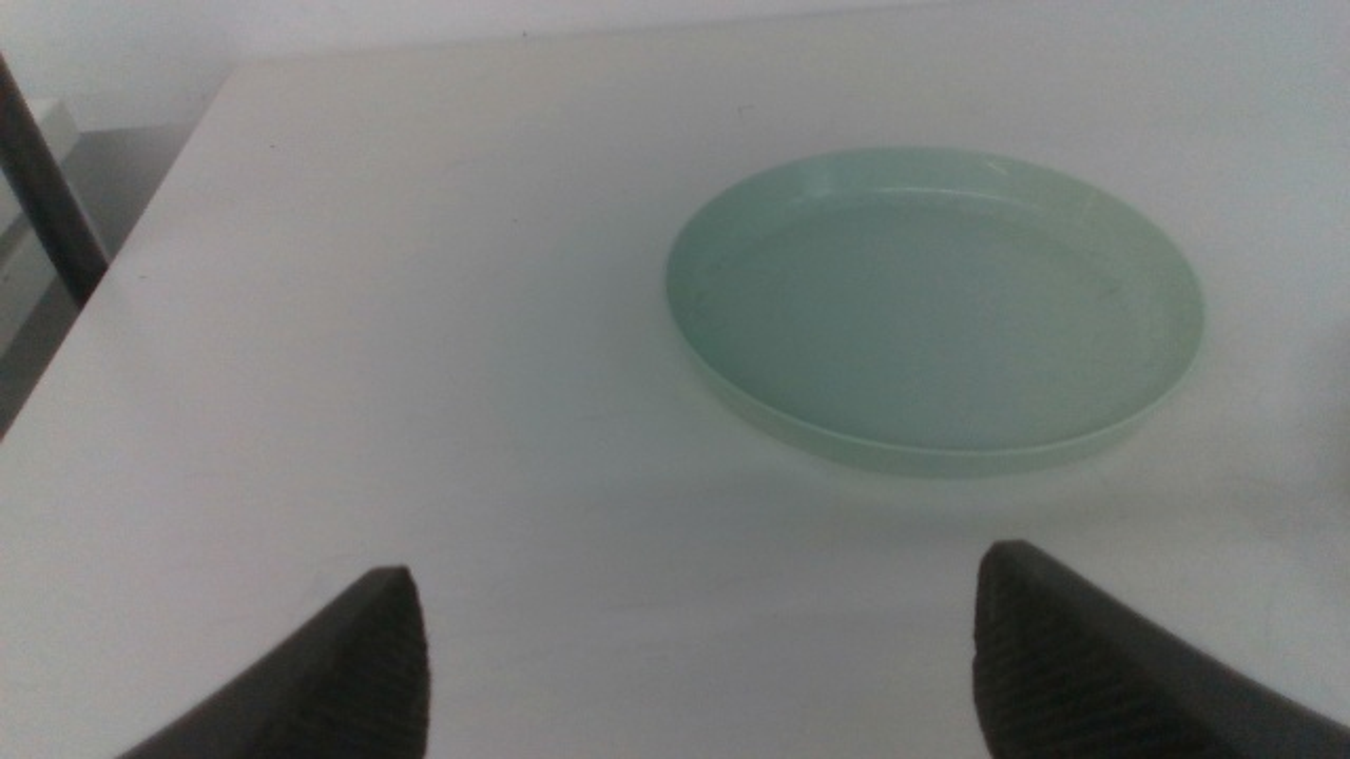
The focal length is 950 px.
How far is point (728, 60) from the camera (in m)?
0.548
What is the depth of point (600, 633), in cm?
26.3
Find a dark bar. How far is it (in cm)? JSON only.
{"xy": [39, 186], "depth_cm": 38.1}
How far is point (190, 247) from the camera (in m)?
0.423
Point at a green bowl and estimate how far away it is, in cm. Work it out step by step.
Location: (939, 313)
Edges: (673, 312), (1201, 312)
Size in pixels = 1201 - 673 = 528 px
Physical size ≈ 18.8 cm
Depth = focal length * physical size / size in pixels = 950 * 18.8 / 528 = 33.8 cm
